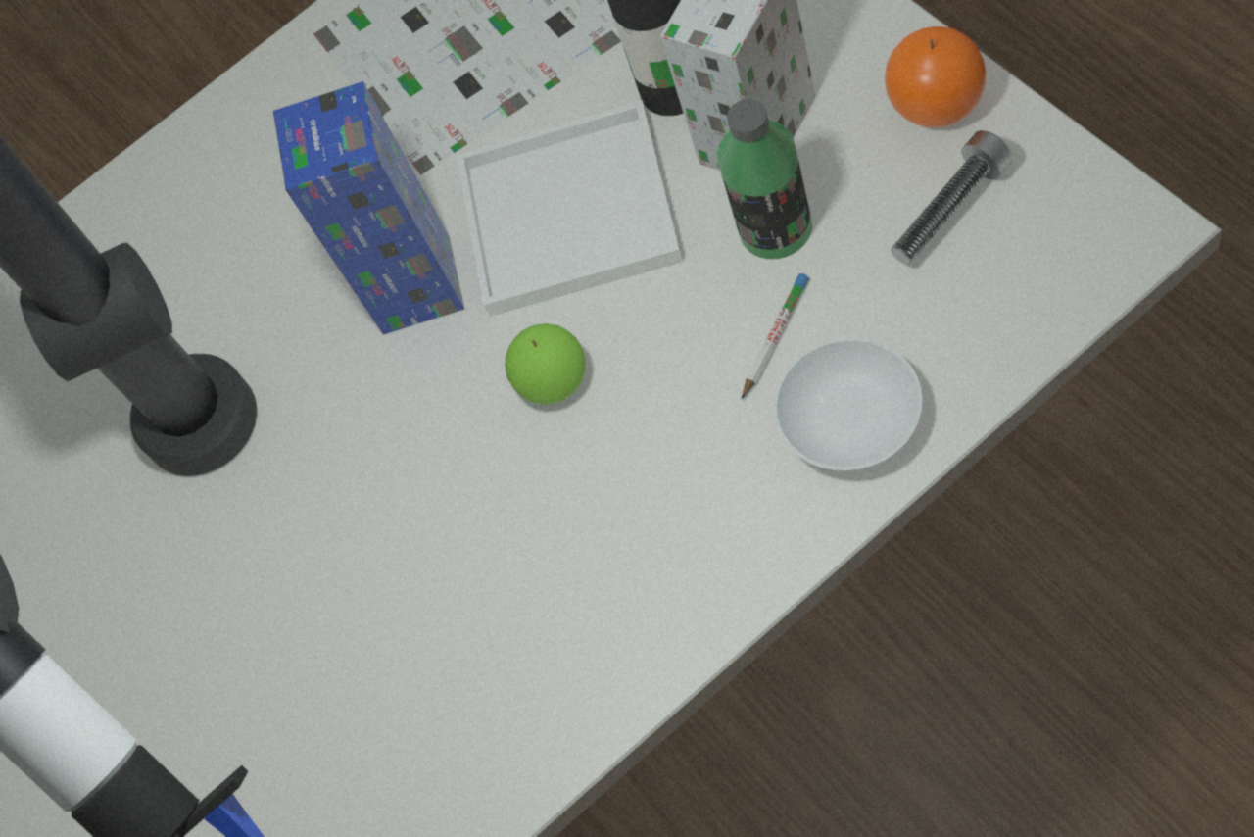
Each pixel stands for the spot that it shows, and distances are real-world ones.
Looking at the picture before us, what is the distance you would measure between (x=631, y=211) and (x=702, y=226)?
6.4cm

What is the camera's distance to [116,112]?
2.66m

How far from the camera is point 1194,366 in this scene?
211.6 cm

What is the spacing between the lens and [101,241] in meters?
1.61

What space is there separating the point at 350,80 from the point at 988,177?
588 millimetres

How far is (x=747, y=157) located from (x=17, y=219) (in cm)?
52.4

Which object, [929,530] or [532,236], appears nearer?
[532,236]

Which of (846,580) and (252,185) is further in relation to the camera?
(846,580)

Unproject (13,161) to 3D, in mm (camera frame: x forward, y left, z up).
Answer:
(1188, 407, 171)

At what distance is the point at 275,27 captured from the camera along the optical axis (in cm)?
267.1

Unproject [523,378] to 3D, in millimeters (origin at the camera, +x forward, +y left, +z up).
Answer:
(1395, 80, 31)

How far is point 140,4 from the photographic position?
2.75 metres

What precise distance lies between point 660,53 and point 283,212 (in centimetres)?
37.0

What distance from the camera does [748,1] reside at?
1.36m

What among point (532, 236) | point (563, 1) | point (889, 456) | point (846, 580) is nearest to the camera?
point (889, 456)

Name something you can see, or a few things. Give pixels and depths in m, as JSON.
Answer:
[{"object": "bolt", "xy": [976, 167], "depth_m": 1.419}]

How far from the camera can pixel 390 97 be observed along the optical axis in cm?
161.5

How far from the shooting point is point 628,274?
1.47 meters
